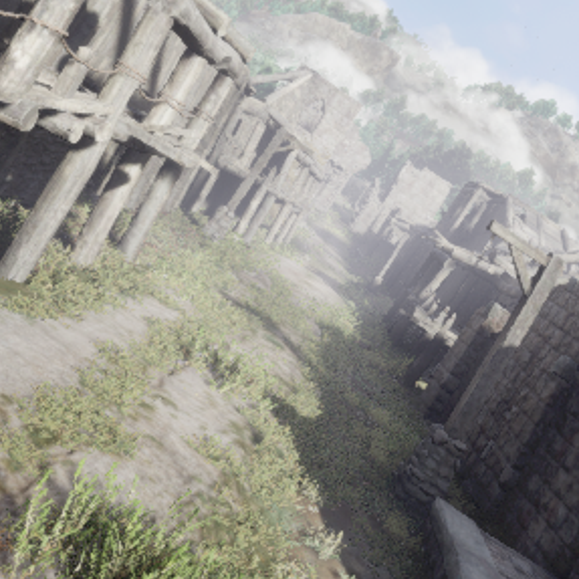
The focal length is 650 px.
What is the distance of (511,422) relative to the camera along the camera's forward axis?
13.6 m

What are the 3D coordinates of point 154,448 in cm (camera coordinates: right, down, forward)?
(-138, 161, 792)

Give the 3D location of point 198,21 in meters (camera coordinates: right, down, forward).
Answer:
(-1.53, -4.55, 10.60)

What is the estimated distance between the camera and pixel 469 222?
49055 mm

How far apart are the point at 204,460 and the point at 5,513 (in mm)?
2624

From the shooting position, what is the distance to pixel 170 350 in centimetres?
1080

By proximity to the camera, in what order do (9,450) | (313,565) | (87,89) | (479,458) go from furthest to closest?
1. (479,458)
2. (87,89)
3. (313,565)
4. (9,450)

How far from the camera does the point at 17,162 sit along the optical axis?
12.9 meters

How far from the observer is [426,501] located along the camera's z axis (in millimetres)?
11372

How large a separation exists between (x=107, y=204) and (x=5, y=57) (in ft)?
15.8

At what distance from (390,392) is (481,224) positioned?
31328 mm

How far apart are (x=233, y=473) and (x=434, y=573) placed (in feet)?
10.0

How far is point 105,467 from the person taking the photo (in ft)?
23.4

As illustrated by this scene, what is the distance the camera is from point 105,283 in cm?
1171

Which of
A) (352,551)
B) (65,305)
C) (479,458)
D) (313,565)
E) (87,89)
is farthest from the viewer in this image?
(479,458)

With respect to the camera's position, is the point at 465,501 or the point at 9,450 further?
the point at 465,501

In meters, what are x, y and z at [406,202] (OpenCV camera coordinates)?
(13.96, -10.41, 74.85)

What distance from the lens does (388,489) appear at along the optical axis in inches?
448

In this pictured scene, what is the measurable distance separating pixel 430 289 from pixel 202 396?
62.0 feet

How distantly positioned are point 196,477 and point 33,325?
282 centimetres

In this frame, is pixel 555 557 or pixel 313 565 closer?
pixel 313 565

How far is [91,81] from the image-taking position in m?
13.5

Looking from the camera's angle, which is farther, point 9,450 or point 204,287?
point 204,287
